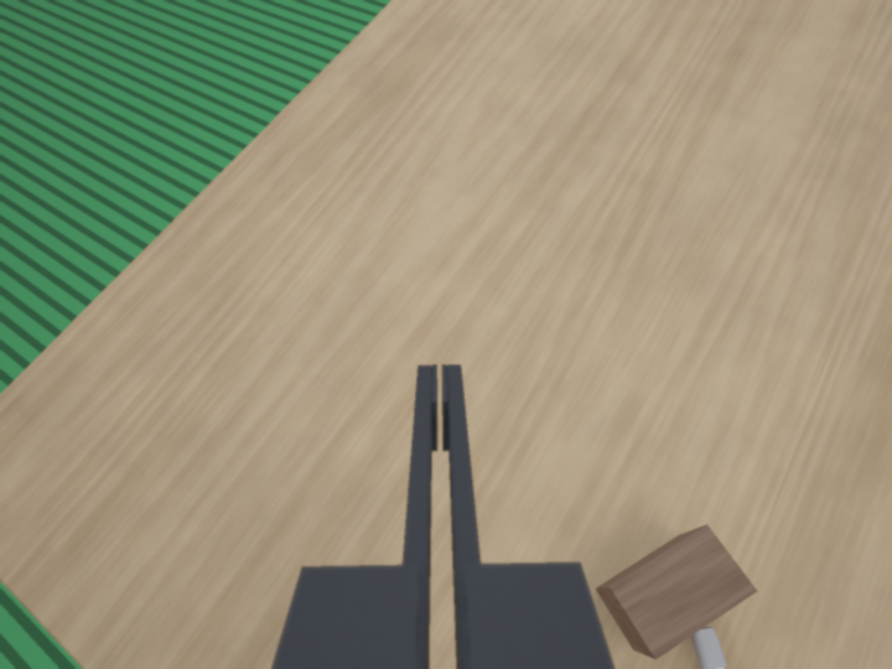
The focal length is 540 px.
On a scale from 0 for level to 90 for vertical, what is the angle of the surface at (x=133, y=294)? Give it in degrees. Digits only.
0

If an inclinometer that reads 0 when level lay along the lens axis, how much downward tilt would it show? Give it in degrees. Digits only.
63

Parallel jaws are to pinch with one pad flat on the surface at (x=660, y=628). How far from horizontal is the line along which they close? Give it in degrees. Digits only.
90

